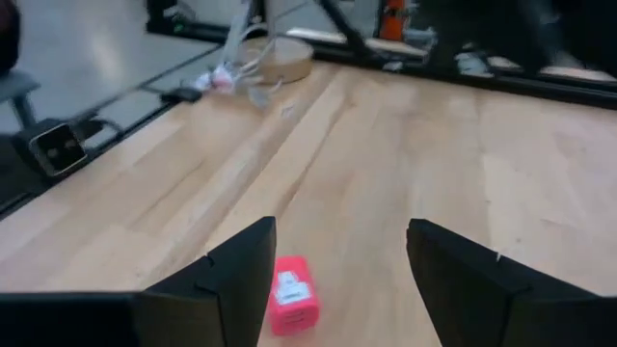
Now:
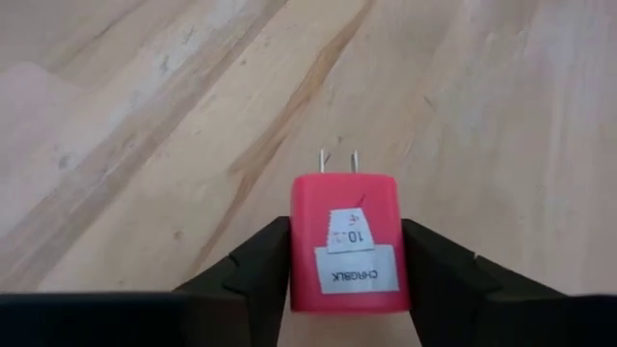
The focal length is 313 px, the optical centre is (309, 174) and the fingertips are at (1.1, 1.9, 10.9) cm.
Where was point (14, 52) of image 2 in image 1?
[107, 219]
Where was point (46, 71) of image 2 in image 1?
[125, 229]
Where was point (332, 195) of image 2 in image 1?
[279, 266]
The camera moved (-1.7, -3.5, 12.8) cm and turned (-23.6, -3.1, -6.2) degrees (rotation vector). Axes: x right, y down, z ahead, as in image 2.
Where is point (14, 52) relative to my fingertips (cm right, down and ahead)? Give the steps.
Same point in image 1: (107, 219)
Lens distortion: small
Corrected for the turn = (107, 219) rotated by (23.6, 3.1, 6.2) degrees = (126, 67)
Shift in x = 126 - 14 = 112 px
Pixels from centre = 126 - 309 = -183 px
Depth = (focal length * move right - pixels from centre * move ahead) / shift = (313 * (-1.7) - (-183) * 12.8) / 112 = (-532.1 - (-2342.4)) / 112 = 1810.3 / 112 = 16.2 cm
Right of the camera: about -15.4 cm
Down from the camera: about -6.4 cm
Offset = (right, down, depth) - fingertips = (-15.4, -6.4, 16.2) - (1.1, 1.9, 10.9) = (-16.5, -8.3, 5.3) cm
Between the fingers? no
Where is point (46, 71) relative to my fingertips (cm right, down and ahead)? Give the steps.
Same point in image 1: (125, 229)
Lens distortion: small
Corrected for the turn = (125, 229) rotated by (23.6, 3.1, 6.2) degrees = (145, 79)
Shift in x = 145 - 46 = 99 px
Pixels from centre = 145 - 309 = -164 px
Depth = (focal length * move right - pixels from centre * move ahead) / shift = (313 * (-1.7) - (-164) * 12.8) / 99 = (-532.1 - (-2099.2)) / 99 = 1567.1 / 99 = 15.8 cm
Right of the camera: about -13.5 cm
Down from the camera: about -5.3 cm
Offset = (right, down, depth) - fingertips = (-13.5, -5.3, 15.8) - (1.1, 1.9, 10.9) = (-14.6, -7.2, 4.9) cm
Between the fingers? no
